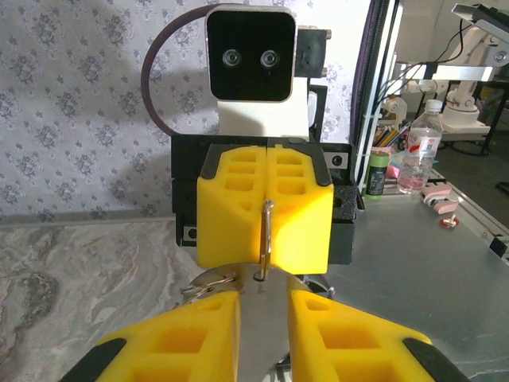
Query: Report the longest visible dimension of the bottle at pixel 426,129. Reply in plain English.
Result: From one end to the other, the bottle at pixel 426,129 is roughly 9.0 inches.
